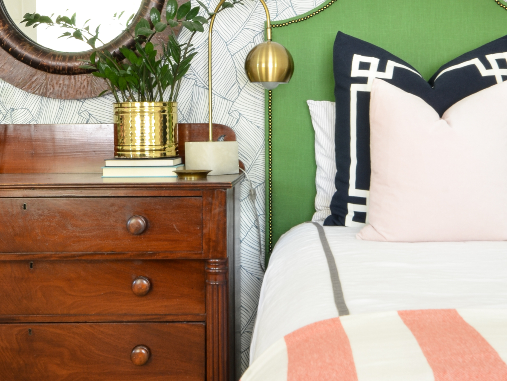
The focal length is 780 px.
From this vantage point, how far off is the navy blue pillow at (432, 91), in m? 2.33 m
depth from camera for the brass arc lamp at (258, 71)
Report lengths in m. 2.33 m
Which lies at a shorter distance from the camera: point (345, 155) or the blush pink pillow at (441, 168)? the blush pink pillow at (441, 168)
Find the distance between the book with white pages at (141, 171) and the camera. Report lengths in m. 2.21 m
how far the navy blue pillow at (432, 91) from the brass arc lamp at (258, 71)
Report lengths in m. 0.52 m
